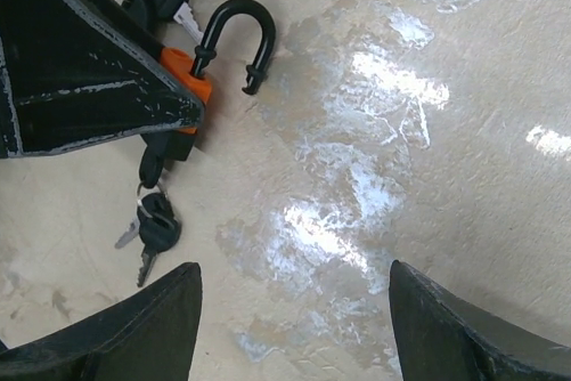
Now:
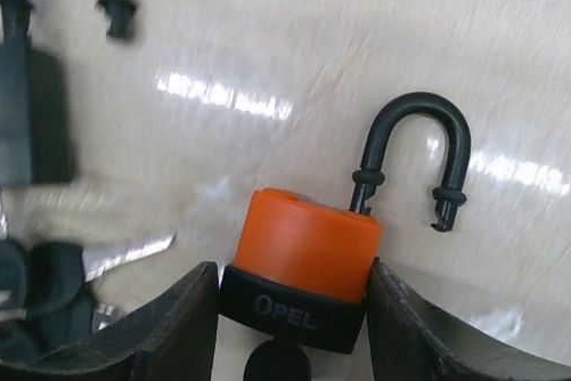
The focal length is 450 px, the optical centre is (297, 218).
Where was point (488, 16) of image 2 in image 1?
out of view
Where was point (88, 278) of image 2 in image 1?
out of view
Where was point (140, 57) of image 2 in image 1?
out of view
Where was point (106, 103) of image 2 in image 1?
out of view
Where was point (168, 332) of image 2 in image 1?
on the gripper
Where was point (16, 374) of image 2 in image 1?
on the gripper
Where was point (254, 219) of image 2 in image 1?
out of view
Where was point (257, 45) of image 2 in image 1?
out of view
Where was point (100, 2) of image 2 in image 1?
out of view
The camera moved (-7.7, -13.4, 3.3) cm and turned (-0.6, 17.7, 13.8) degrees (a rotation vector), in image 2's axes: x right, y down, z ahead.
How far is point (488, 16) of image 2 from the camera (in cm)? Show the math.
Same point in image 1: out of view, so can't triangulate
Depth ≈ 13.7 cm
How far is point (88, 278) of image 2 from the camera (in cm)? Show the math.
Same point in image 1: out of view, so can't triangulate
Depth ≈ 16.7 cm
